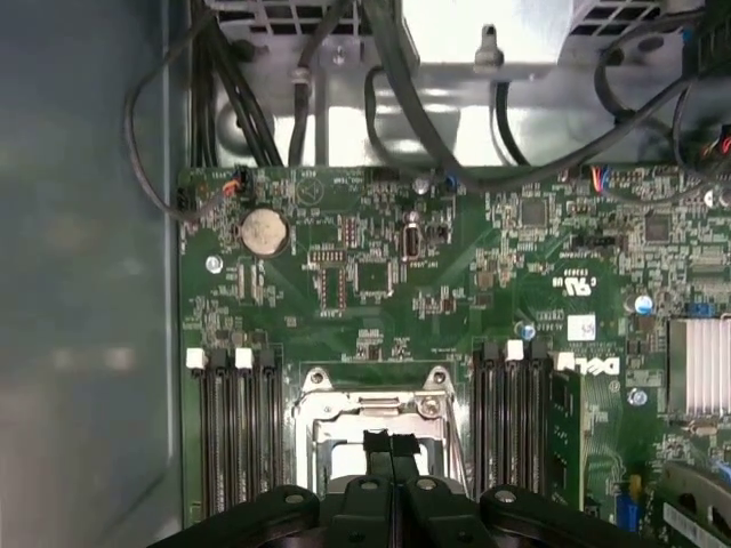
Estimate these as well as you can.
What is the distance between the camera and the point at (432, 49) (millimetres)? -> Approx. 126 millimetres
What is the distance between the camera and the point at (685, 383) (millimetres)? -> Approx. 200 millimetres
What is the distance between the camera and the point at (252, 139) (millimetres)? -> Approx. 216 millimetres
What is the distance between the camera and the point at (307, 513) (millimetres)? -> Approx. 104 millimetres
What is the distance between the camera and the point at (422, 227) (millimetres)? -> Approx. 209 millimetres
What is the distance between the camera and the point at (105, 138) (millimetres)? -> Approx. 154 millimetres
